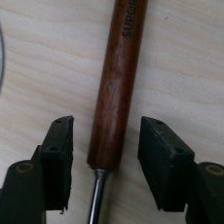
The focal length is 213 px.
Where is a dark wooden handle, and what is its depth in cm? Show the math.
Location: (120, 73)
Endpoints: (101, 81), (132, 86)
Apparent size = sqrt((132 - 101)**2 + (86 - 81)**2) = 31 px
True size ~ 1.6 cm
Distance = focal length * true size / apparent size = 213 * 1.6 / 31 = 11.0 cm
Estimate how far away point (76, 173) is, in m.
0.122
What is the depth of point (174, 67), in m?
0.120
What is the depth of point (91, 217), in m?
0.090
